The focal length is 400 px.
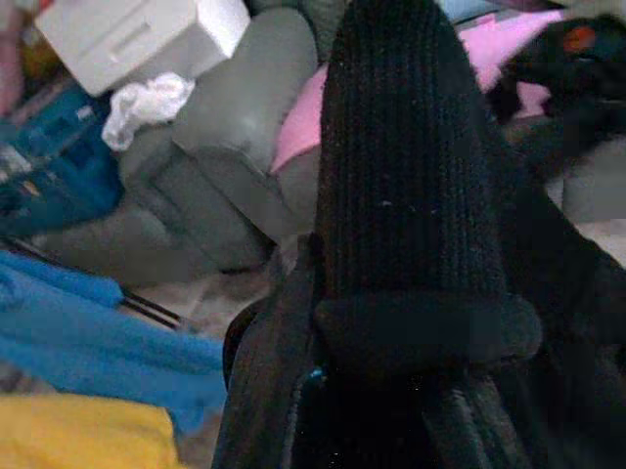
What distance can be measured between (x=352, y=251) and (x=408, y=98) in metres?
0.028

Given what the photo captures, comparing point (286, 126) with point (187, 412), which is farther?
point (286, 126)

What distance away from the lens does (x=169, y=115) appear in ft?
2.785

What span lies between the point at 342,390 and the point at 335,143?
4.1 cm

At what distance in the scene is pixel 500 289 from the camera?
2.49 inches

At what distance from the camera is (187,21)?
83.1 cm

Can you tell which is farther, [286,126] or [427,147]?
[286,126]

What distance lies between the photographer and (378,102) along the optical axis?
6.8cm

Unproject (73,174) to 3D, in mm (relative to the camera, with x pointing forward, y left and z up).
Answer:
(919, 564, 137)

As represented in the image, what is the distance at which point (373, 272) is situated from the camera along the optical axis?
6.1 centimetres

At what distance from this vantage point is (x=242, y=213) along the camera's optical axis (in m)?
1.008

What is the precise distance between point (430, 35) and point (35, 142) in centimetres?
102.5

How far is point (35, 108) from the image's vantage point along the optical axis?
903 mm

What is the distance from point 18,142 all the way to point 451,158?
3.463 feet

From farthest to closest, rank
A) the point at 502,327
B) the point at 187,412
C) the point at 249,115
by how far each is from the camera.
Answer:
the point at 249,115, the point at 187,412, the point at 502,327

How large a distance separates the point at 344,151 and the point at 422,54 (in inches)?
0.87

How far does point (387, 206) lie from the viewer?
0.062 m

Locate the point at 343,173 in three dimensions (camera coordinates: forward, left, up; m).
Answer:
(0.067, -0.005, 0.010)

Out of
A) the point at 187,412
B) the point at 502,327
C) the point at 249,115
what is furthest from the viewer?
the point at 249,115

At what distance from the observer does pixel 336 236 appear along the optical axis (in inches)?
2.57

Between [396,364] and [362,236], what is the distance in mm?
20

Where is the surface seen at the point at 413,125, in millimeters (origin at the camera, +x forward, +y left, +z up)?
(65, -16, 18)
